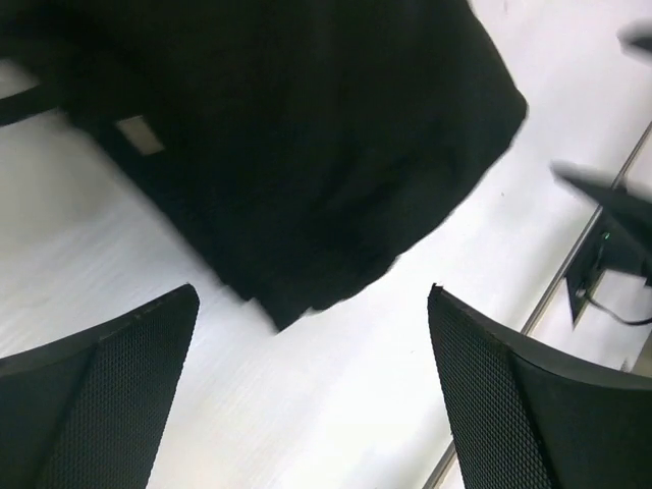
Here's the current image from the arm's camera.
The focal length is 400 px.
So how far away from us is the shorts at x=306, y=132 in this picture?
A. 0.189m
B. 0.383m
A
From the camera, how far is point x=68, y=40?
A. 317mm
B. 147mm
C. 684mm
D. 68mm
B
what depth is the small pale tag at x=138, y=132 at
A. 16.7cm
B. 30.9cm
A
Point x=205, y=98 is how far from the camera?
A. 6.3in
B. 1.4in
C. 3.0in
A
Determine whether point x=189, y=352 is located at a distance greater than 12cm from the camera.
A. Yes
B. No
A
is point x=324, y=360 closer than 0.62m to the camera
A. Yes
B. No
A
